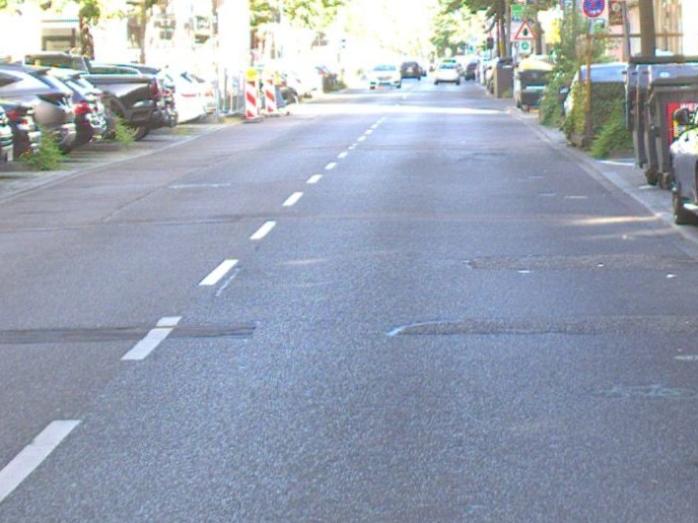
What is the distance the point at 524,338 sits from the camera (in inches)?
715

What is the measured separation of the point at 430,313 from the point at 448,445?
254 inches

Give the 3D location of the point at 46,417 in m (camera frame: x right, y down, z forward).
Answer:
(-1.28, 0.65, 14.43)

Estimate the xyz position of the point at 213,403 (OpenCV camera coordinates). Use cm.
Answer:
(-59, 62, 1488)

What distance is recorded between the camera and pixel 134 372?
1634 centimetres

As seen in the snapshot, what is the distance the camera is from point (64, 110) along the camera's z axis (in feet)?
157

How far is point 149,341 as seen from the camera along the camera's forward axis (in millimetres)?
18225

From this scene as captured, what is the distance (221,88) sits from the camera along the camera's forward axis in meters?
79.0

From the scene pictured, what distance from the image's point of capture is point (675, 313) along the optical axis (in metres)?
19.4

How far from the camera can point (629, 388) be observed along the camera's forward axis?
15520mm

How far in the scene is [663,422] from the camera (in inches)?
554

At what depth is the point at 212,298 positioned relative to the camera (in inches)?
839

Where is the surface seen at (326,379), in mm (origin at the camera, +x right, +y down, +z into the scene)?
(-101, 551, 15873)
